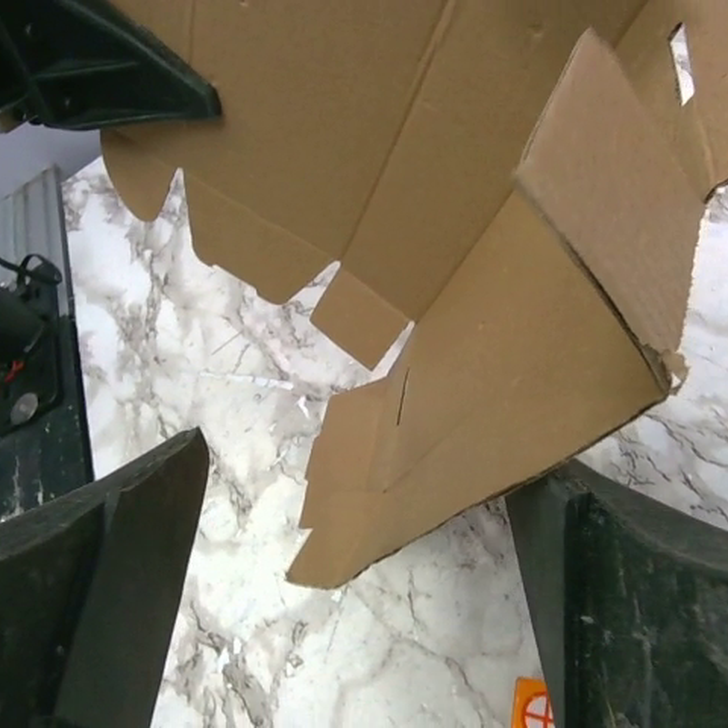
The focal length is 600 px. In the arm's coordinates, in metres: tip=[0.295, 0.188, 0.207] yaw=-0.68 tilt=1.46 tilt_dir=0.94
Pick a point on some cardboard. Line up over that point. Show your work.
Cardboard: pixel (369, 143)
Where the gripper would land: (503, 595)
Gap right in the picture ≈ -0.003 m
Gap up in the picture ≈ 0.140 m
Picture right, in the arm's axes = (cos(yaw), sin(yaw)) = (cos(-0.68), sin(-0.68)) = (0.778, -0.629)
Picture up, in the arm's axes = (-sin(yaw), cos(yaw)) = (0.629, 0.778)
Move = gap right × picture right + gap up × picture up = -0.003 × (0.778, -0.629) + 0.140 × (0.629, 0.778) = (0.086, 0.111) m
Target = tip + move = (0.295, 0.188) + (0.086, 0.111) = (0.381, 0.299) m
Distance to move = √(0.086² + 0.111²) = 0.140 m
Lined up before the move (within 0.02 m)? 0.140 ≥ 0.02, so no
